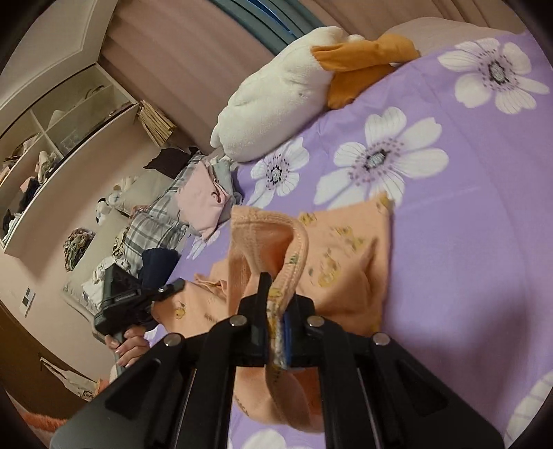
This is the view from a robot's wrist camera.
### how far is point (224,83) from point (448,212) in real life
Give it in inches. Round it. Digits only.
58

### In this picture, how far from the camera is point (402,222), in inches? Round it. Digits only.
8

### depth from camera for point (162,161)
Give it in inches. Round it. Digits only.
58

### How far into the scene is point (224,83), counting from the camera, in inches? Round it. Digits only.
46

